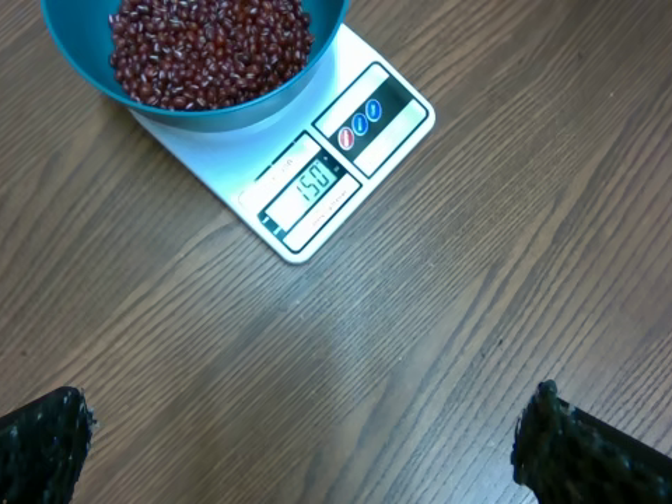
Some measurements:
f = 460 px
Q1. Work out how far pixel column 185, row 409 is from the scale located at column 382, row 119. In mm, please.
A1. Close to 241 millimetres.

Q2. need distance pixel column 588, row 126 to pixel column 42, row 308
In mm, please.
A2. The distance is about 420 millimetres.

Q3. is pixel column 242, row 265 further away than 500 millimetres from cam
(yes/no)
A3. No.

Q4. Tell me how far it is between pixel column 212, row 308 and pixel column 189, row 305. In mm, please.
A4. They're about 16 millimetres apart.

